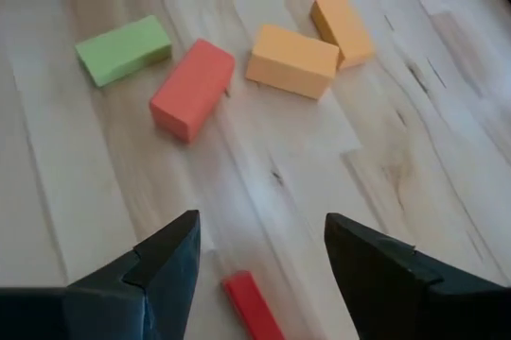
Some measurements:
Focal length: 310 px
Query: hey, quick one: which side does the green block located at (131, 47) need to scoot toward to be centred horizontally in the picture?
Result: right
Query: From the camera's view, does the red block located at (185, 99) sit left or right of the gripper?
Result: left
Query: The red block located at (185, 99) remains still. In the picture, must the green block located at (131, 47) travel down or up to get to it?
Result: down
